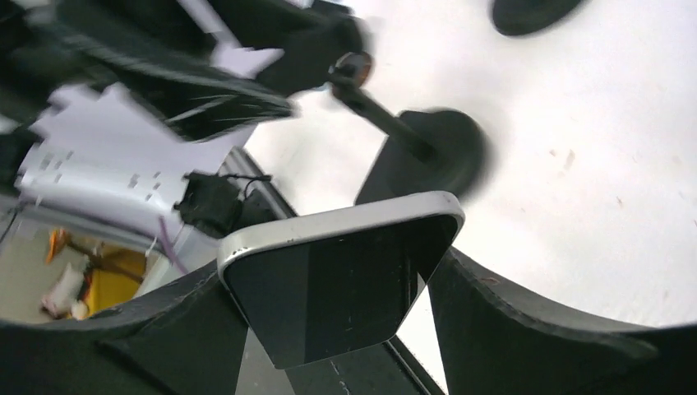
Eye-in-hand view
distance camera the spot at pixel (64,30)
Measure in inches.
Around 6.3 in.

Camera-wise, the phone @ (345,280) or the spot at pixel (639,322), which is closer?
The phone @ (345,280) is closer to the camera.

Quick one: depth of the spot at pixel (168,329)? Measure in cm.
About 7.3 cm.

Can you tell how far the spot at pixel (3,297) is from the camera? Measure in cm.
Estimated at 204.9 cm.

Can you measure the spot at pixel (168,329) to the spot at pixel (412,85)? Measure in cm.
47.3 cm or so.

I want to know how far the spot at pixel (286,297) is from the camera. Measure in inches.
I'd estimate 4.3 in.

